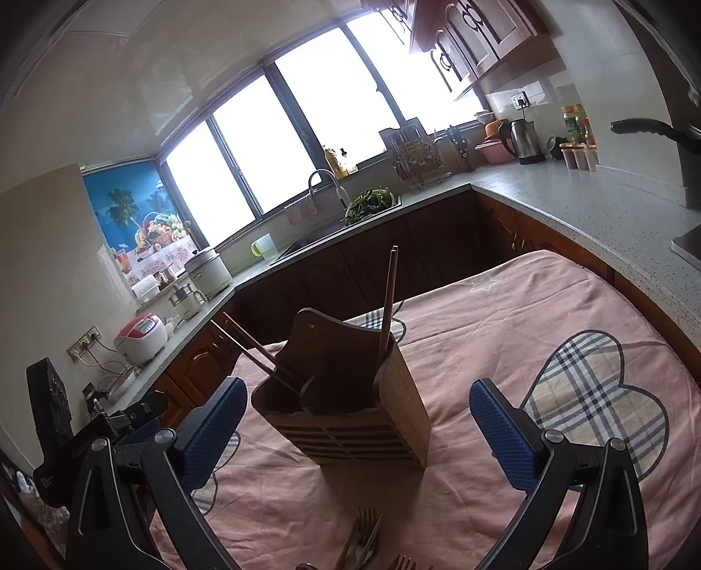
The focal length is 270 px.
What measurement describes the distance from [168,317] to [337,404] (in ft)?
5.49

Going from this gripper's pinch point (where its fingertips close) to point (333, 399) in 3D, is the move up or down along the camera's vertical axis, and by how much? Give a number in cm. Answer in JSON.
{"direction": "down", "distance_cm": 5.4}

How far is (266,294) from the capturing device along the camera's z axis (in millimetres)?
1506

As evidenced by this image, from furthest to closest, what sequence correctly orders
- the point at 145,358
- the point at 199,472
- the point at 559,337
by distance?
the point at 145,358, the point at 559,337, the point at 199,472

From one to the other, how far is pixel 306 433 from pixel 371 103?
6.604 feet

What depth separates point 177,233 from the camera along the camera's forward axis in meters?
1.95

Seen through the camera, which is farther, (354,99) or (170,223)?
(170,223)

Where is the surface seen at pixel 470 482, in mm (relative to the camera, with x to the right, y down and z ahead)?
(109, 174, 199)

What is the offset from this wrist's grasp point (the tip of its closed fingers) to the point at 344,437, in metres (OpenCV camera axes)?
(-0.012, 0.093, 0.104)

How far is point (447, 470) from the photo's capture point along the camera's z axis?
0.22 metres

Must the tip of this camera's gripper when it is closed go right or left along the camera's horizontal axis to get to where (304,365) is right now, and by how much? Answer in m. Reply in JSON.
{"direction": "left", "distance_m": 0.056}

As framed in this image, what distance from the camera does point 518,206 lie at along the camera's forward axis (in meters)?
0.62

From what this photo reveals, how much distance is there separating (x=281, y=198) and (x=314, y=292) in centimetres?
99.2

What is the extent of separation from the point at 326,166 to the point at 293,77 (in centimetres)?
81.5

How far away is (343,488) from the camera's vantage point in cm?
25.4

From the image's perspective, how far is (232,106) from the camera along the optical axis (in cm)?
161.8

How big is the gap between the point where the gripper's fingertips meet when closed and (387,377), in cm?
8.2

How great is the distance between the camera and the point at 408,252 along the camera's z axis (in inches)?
50.51

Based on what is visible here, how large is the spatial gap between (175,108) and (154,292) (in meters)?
1.44

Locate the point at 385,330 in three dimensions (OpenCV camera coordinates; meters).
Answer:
(0.024, 0.025, 0.221)

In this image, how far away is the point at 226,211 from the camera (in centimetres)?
207.0

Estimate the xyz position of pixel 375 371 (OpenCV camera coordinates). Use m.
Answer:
(0.017, 0.061, 0.228)

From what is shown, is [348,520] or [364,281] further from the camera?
[364,281]

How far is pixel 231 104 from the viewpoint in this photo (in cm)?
160.9

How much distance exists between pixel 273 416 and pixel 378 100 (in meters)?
2.01

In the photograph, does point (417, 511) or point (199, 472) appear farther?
point (417, 511)

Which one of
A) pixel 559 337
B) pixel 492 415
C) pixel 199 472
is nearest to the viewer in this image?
pixel 199 472
